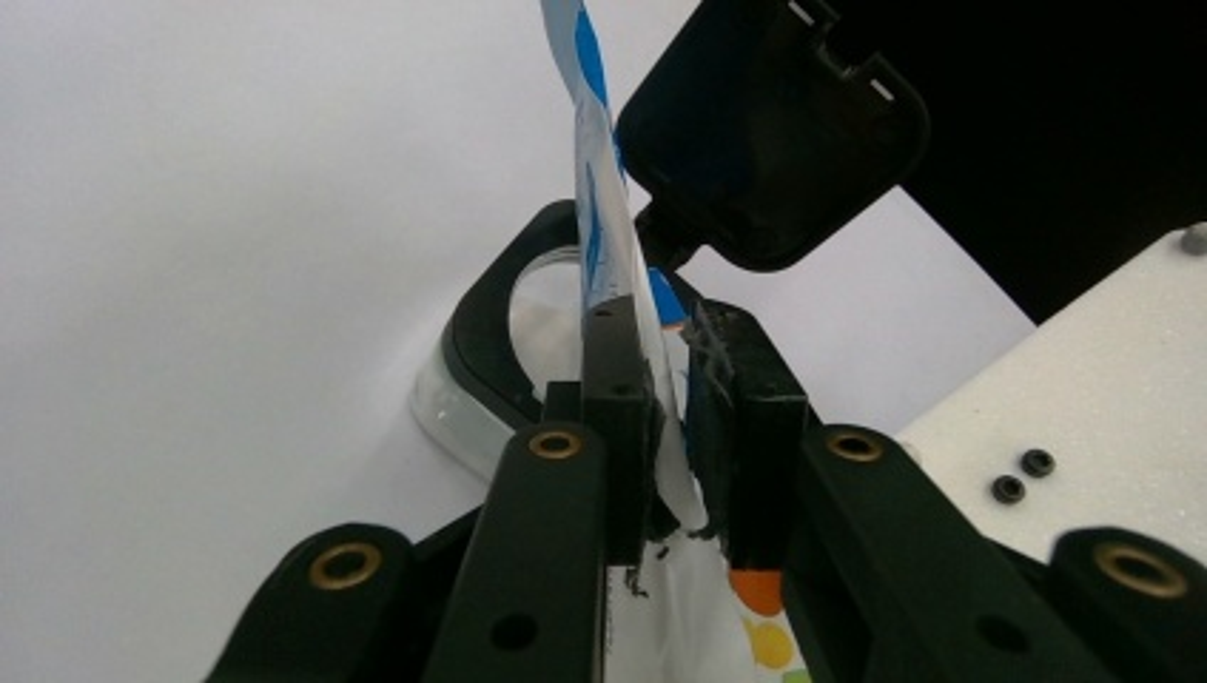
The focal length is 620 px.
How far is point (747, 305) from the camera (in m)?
0.328
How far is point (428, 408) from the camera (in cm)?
21.4
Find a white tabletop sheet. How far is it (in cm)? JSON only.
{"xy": [257, 257], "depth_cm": 23.1}
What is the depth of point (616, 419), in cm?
8.0
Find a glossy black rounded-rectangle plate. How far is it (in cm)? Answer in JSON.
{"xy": [770, 135], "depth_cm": 17.8}
